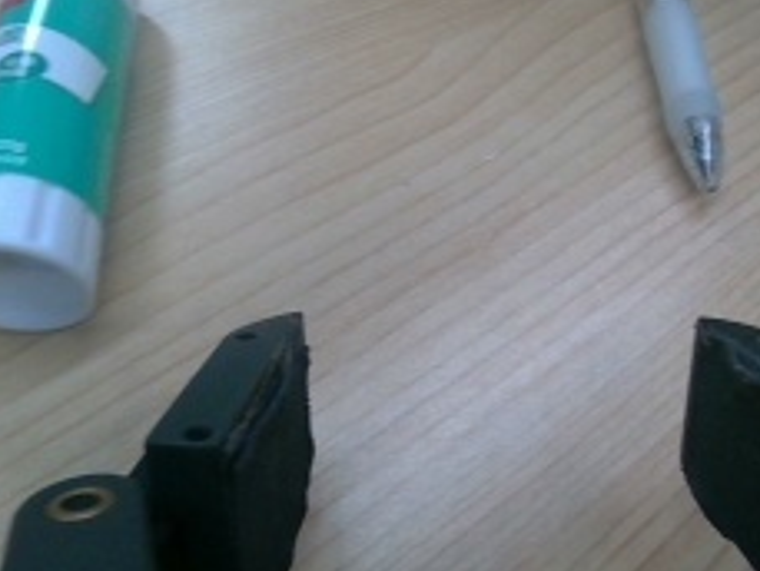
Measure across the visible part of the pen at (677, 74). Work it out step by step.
Physical size ≈ 1.2 cm
Opposite edges: (654, 81), (708, 66)
Size in the image = √((708 - 654)² + (81 - 66)²) = 56 px
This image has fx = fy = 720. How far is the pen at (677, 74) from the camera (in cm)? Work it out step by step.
Depth = focal length × physical size / size in the image = 720 × 1.2 / 56 = 15.4 cm
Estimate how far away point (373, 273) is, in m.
0.136
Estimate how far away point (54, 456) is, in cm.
11.6
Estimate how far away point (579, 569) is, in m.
0.111
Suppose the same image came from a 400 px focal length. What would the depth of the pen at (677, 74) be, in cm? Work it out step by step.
Depth = focal length × physical size / size in the image = 400 × 1.2 / 56 = 8.6 cm
